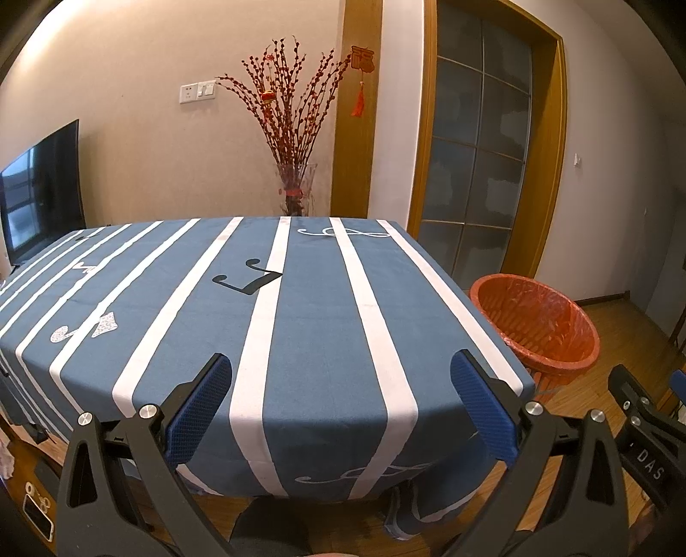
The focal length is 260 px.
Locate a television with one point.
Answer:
(41, 189)

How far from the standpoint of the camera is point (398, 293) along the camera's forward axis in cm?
37.3

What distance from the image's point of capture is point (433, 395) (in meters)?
0.214

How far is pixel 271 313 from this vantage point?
1.012 feet

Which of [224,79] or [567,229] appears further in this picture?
[567,229]

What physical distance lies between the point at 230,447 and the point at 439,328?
264mm

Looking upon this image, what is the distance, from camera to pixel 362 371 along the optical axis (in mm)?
238

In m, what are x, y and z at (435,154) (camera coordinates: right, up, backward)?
(0.524, 0.698, -1.302)

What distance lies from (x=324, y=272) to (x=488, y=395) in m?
0.350

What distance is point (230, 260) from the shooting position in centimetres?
42.4

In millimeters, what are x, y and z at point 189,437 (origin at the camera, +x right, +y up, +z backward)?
(-53, -55, -68)

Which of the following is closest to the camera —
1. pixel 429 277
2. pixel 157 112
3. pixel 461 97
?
pixel 429 277

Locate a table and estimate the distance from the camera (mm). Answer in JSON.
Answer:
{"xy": [326, 343], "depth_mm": 271}

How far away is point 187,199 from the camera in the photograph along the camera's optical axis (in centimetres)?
97.4

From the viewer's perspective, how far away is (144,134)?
78.9 cm

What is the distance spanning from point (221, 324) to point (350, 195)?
2.942 feet

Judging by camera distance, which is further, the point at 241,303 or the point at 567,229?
the point at 567,229

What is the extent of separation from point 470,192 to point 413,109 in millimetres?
738

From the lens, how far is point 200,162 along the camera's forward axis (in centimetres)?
91.2
